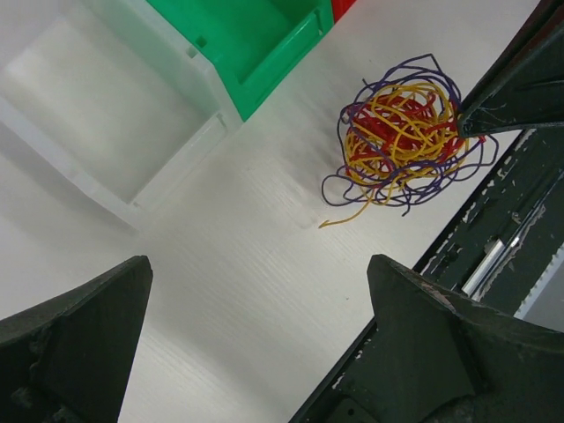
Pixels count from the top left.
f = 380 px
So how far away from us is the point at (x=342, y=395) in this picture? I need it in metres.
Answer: 0.359 metres.
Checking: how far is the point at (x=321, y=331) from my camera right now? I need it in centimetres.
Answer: 35.8 centimetres.
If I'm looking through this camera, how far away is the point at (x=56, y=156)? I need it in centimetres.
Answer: 23.2 centimetres.
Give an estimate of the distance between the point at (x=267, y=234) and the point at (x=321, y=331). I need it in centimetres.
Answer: 10.5 centimetres.
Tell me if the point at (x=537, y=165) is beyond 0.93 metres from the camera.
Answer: No.
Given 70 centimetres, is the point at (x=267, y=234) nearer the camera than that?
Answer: Yes.
